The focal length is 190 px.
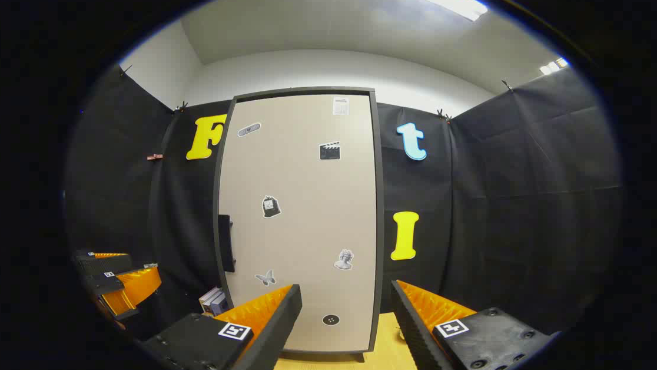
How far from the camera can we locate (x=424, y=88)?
108.7cm

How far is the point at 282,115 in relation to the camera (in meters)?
0.39

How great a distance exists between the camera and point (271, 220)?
34.9cm

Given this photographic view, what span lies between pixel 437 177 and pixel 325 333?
0.91 meters

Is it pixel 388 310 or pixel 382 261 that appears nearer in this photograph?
pixel 382 261

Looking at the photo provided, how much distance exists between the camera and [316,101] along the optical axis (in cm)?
38.8

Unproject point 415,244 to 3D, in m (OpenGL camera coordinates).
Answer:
(0.420, -0.319, -0.791)

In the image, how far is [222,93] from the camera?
35.48 inches

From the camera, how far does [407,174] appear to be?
84.8 centimetres

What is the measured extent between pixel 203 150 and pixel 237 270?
0.78m

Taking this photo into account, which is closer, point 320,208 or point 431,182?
point 320,208

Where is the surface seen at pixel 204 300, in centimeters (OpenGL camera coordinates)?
(-37.4, -36.7, -35.6)

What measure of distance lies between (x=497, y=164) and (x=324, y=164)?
75.3 cm

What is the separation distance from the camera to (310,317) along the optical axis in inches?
12.19

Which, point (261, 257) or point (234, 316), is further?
point (261, 257)

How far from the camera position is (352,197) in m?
0.34

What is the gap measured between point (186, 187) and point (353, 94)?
2.896 ft

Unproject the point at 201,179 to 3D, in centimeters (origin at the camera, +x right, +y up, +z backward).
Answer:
(-63.4, 4.2, -78.4)

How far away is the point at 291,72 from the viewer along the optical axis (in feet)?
3.40

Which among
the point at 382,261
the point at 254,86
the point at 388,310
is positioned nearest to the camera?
the point at 382,261

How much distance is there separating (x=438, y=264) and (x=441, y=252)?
79 millimetres

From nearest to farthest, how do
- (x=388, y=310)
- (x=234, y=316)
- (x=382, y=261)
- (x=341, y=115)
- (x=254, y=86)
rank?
1. (x=234, y=316)
2. (x=382, y=261)
3. (x=341, y=115)
4. (x=388, y=310)
5. (x=254, y=86)

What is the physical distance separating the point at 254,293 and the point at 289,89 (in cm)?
53.8
